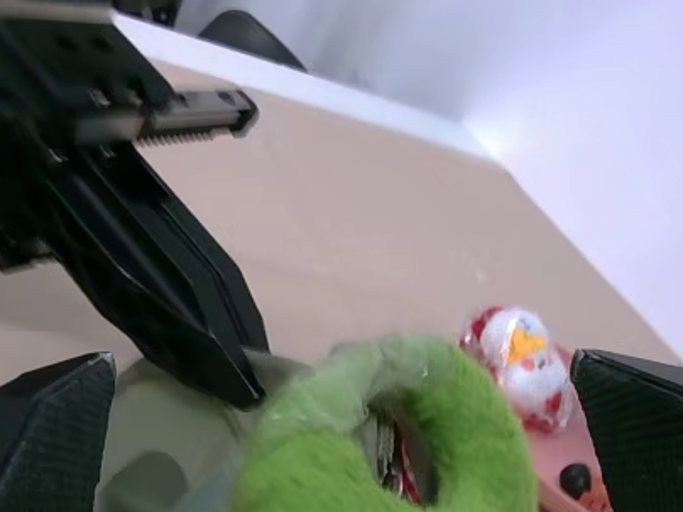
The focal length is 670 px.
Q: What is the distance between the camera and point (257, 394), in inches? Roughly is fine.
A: 5 inches
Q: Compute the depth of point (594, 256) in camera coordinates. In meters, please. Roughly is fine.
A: 0.77 meters
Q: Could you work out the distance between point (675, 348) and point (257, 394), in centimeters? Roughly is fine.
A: 65 centimeters
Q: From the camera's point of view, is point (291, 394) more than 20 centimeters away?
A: no
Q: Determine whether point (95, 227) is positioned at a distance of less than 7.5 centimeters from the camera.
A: no
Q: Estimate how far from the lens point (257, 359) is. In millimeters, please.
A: 141 millimeters
